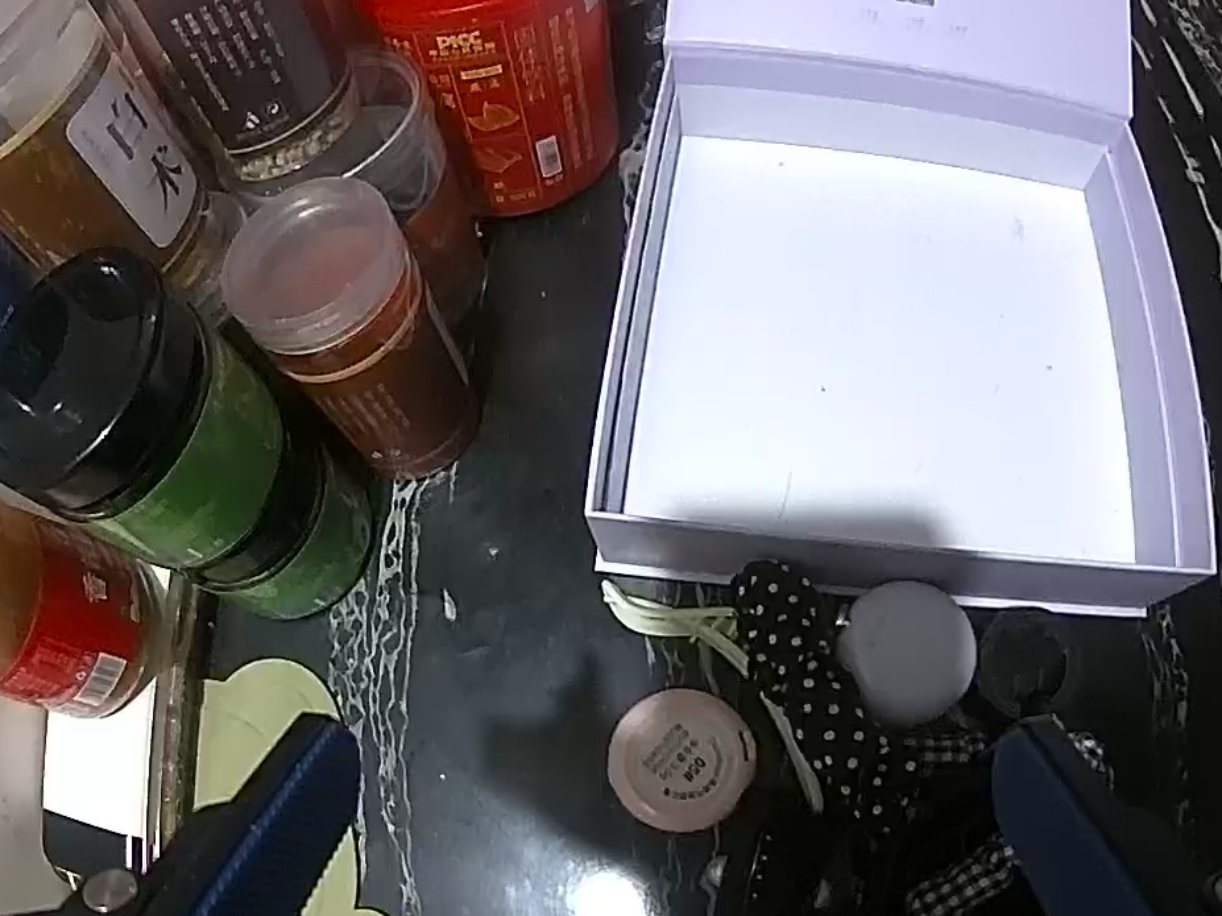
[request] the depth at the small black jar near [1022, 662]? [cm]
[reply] The camera is 28.9 cm from the small black jar near [1022, 662].
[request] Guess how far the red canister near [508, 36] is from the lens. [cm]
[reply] 25.1 cm, roughly.
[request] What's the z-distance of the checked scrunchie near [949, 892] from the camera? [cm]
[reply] 25.0 cm, roughly.
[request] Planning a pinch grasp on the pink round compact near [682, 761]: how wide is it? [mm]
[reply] About 51 mm, judging by the image.
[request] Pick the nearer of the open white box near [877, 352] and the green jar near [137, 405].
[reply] That would be the green jar.
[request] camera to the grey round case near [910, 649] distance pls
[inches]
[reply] 10.4 in or so.
